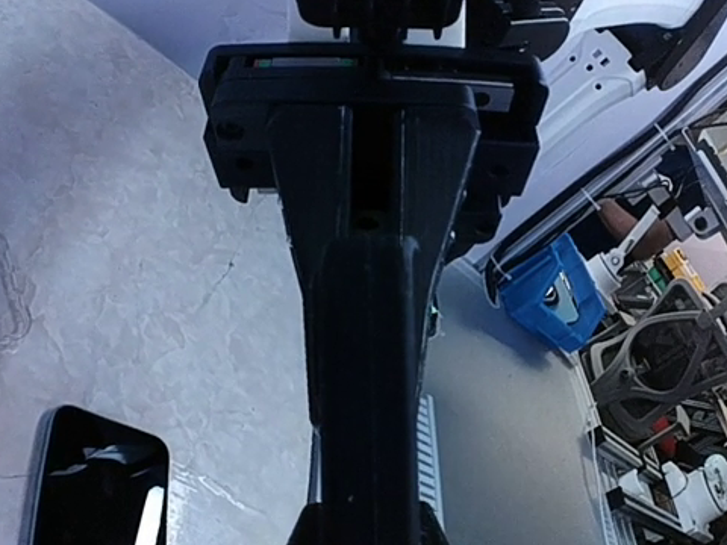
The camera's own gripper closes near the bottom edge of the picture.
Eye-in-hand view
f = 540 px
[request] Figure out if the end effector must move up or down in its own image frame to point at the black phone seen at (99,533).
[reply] down
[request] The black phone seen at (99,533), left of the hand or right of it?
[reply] left
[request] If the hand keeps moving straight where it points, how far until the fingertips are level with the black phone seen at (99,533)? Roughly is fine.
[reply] about 74 millimeters
